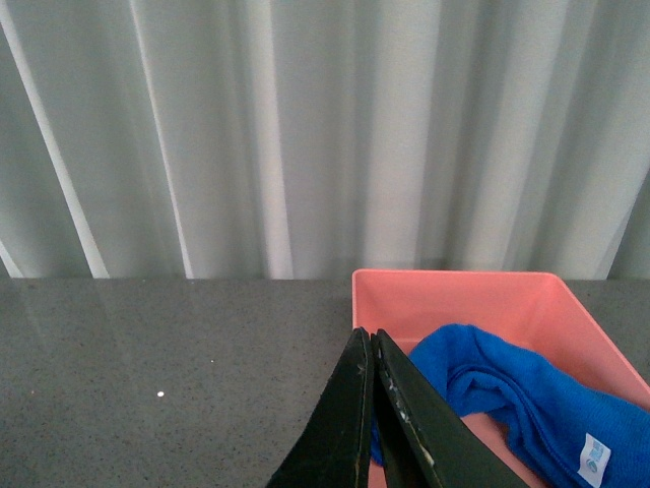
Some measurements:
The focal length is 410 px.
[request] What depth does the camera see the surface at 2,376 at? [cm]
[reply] 51.1 centimetres.
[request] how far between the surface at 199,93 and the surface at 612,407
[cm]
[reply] It's about 58.4 centimetres.
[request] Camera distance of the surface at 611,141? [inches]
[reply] That's 22.2 inches.
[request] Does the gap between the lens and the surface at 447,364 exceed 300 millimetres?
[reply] yes
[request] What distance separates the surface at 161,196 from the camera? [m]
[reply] It's 0.652 metres away.
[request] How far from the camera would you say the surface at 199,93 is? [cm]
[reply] Estimated at 55.4 centimetres.
